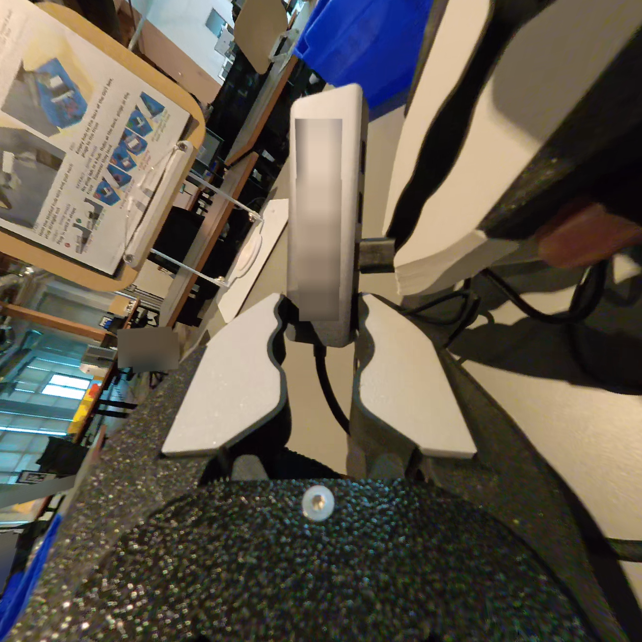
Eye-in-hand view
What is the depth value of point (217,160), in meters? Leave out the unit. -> 2.047
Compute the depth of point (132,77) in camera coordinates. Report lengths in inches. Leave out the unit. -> 15.1
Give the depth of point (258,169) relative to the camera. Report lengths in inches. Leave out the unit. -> 70.4
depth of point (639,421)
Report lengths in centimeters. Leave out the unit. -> 8.8
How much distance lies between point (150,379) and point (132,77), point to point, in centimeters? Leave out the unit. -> 531.3
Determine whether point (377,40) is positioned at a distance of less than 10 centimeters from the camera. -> No.
